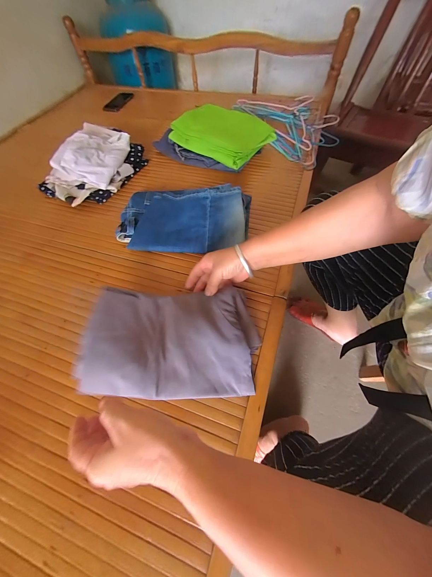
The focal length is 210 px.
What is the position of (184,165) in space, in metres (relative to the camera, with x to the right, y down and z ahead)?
(-0.098, -0.385, 0.660)

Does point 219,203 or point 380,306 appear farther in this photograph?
point 219,203

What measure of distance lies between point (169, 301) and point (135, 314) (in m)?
0.07

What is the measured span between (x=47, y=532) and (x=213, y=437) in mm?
239

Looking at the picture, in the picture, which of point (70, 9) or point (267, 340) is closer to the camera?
point (267, 340)

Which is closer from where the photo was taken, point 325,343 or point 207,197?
point 207,197

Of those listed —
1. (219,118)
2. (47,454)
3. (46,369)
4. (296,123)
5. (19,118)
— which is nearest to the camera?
(47,454)

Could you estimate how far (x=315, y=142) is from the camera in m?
0.68

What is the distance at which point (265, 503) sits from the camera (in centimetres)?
15.4

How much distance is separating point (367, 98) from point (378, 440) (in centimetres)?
157.5

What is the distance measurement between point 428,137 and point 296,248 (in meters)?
0.17

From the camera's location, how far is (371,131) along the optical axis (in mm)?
838

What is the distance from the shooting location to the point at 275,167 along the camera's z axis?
64.5 centimetres

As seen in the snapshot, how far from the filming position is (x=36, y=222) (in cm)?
56.9

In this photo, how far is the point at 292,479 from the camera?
183 mm

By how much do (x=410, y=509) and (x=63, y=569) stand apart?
0.40m

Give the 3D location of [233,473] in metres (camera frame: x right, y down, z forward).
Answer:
(0.015, 0.150, 0.172)

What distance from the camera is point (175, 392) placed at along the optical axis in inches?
13.22

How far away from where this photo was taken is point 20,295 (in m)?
0.45

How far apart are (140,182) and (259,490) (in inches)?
28.14

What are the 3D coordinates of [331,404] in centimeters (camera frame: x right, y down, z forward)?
(32.7, 32.8, 59.9)

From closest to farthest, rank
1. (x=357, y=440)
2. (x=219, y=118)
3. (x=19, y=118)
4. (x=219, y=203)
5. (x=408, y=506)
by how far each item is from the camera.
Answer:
(x=408, y=506) → (x=357, y=440) → (x=219, y=203) → (x=219, y=118) → (x=19, y=118)

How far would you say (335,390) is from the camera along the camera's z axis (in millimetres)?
618
